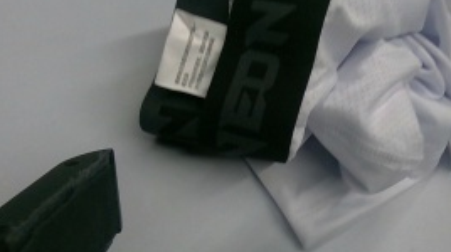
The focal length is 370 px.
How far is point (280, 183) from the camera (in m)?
0.165
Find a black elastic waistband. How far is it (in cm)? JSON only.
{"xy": [268, 56], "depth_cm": 13.8}
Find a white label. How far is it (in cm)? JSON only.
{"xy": [191, 52], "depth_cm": 14.3}
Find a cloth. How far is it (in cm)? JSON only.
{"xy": [392, 98], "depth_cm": 14.9}
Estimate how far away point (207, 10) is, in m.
0.145
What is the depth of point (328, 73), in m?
0.141
